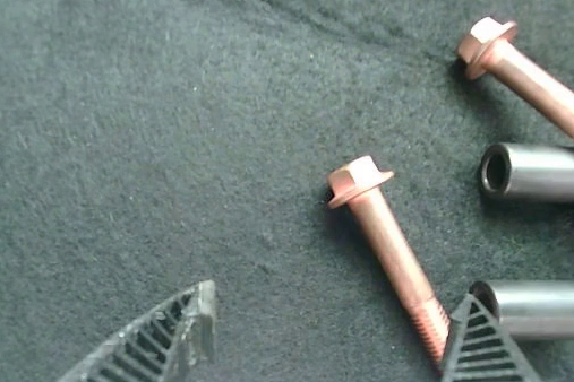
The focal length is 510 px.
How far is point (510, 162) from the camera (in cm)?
14.9
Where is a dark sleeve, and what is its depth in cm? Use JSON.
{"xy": [547, 307], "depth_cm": 14.5}
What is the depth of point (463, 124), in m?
0.17
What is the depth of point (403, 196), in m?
0.17
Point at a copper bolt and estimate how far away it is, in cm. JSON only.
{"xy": [387, 253], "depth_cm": 15.1}
